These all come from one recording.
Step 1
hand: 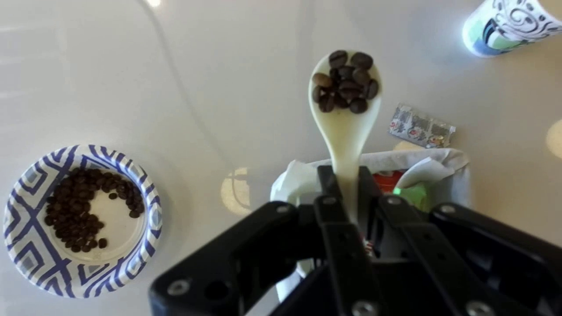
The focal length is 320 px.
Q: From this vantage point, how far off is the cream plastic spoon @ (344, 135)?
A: 16.3 centimetres
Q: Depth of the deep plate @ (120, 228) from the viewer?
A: 35.3 centimetres
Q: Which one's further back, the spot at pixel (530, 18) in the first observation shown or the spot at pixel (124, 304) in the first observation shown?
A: the spot at pixel (124, 304) in the first observation shown
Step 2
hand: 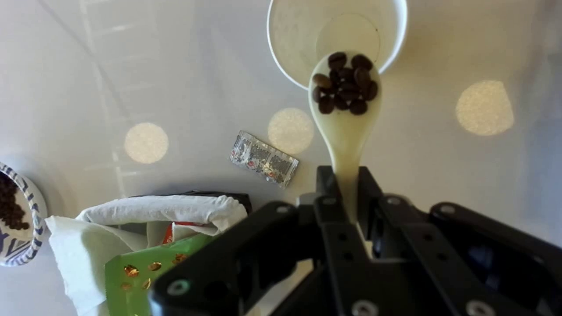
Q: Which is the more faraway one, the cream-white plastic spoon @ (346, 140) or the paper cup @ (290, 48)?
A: the paper cup
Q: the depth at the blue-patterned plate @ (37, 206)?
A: 41.3 centimetres
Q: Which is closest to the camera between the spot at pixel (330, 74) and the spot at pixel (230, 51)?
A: the spot at pixel (330, 74)
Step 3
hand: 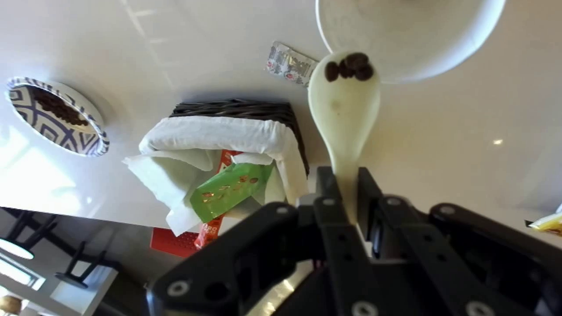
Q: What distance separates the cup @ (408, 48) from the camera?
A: 19.6 centimetres
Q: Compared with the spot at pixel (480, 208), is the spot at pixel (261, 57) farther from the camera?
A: no
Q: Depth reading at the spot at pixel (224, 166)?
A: 37.5 centimetres
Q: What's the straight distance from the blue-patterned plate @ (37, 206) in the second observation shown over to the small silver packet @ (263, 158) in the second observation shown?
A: 30.6 centimetres
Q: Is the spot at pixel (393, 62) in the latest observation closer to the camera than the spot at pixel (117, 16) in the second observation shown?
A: yes
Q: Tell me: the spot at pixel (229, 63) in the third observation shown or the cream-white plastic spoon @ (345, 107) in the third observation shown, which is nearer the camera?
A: the cream-white plastic spoon @ (345, 107) in the third observation shown
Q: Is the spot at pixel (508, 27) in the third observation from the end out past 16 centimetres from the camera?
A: yes
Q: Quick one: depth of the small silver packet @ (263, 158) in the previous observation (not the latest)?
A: 35.2 centimetres
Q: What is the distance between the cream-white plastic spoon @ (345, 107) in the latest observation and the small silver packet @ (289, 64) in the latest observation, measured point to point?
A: 19.3 centimetres
